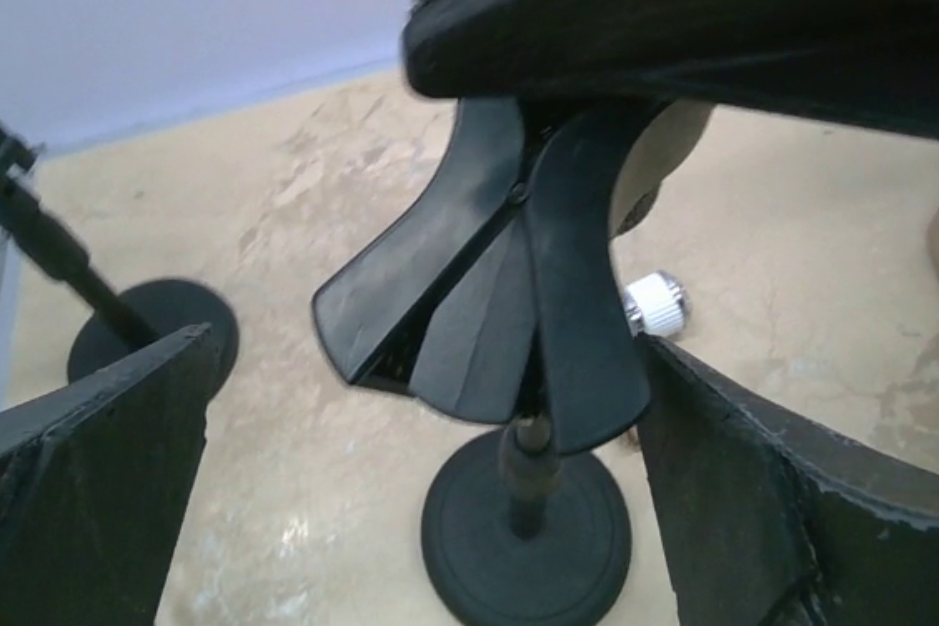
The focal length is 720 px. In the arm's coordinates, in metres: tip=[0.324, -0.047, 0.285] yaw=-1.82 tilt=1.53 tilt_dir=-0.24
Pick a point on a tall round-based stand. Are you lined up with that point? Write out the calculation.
Tall round-based stand: pixel (526, 530)
Going straight down, the gripper lands at: (512, 621)
Gap right in the picture ~ 0.010 m
Gap up in the picture ~ 0.037 m
Picture right, in the arm's axes = (cos(yaw), sin(yaw)) = (cos(-1.82), sin(-1.82)) = (-0.247, -0.969)
Picture up, in the arm's axes = (-sin(yaw), cos(yaw)) = (0.969, -0.247)
Move = gap right * picture right + gap up * picture up = 0.010 * (-0.247, -0.969) + 0.037 * (0.969, -0.247) = (0.033, -0.019) m
Goal = tip + move = (0.324, -0.047) + (0.033, -0.019) = (0.357, -0.066) m
Length of the move = sqrt(0.033**2 + (-0.019)**2) = 0.038 m
Lined up (within 0.02 m)? 0.038 >= 0.02, so no
